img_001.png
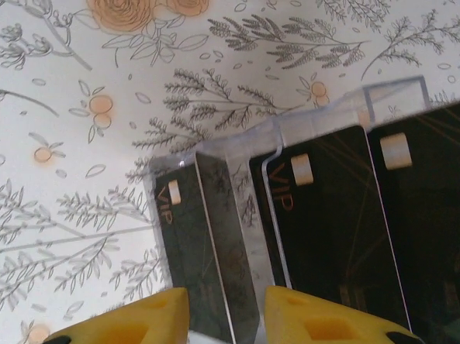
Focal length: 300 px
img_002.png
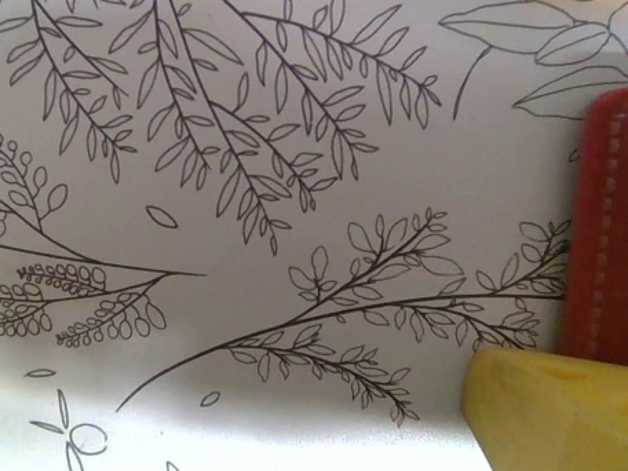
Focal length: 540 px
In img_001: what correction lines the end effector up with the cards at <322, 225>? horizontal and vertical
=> right: 4 cm / up: 1 cm
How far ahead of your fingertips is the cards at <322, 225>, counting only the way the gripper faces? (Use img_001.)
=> approximately 3 cm
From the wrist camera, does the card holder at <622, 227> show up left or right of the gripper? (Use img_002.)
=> right
